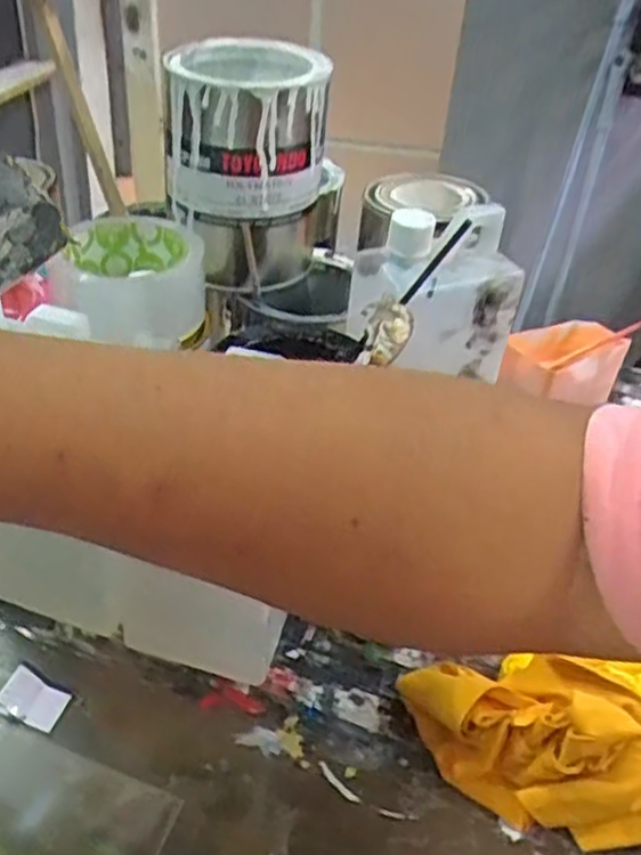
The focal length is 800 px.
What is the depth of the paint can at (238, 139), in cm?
53.5
